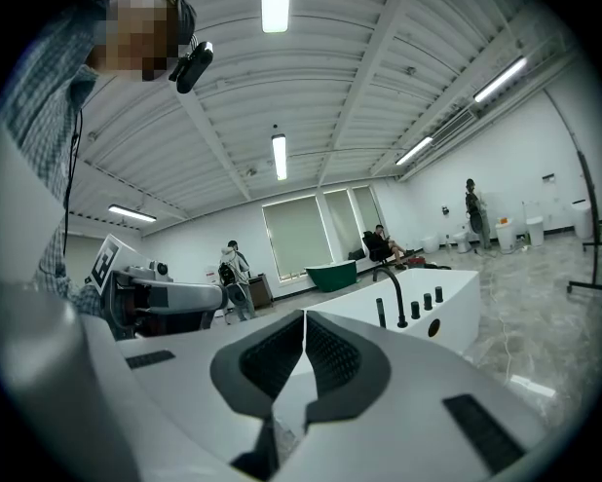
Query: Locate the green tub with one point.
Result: (330, 277)
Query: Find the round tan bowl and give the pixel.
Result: I don't see a round tan bowl.
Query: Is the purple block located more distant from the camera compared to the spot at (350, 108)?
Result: I can't tell, because I don't see any purple block.
